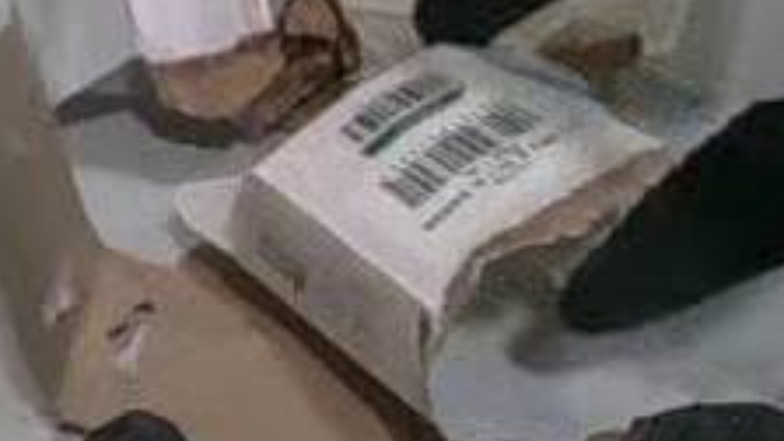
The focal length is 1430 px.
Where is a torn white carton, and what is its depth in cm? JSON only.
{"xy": [418, 222], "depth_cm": 26.1}
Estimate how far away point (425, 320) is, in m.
0.252
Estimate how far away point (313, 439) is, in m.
0.272
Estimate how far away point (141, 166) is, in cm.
33.6
